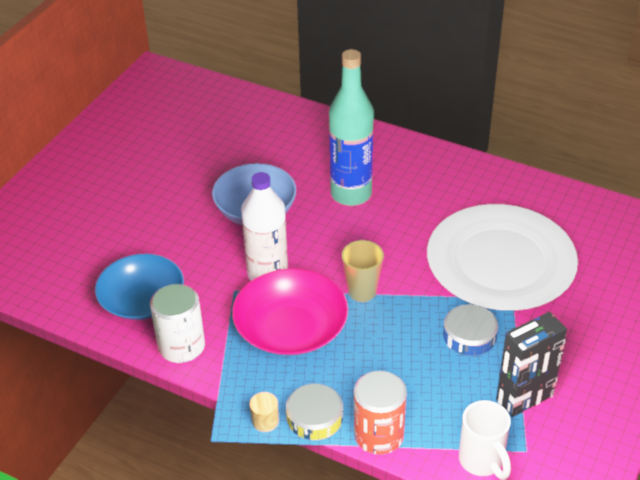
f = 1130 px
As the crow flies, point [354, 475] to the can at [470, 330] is 0.91 metres.
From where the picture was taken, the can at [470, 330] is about 1.77 metres away.
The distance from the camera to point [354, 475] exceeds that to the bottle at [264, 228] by 0.78 metres.
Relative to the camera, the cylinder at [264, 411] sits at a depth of 1.66 metres.
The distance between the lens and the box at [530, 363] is 1.62 metres.
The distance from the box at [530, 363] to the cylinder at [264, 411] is 0.39 metres.
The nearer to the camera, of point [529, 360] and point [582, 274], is point [529, 360].
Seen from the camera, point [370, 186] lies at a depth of 2.03 metres.
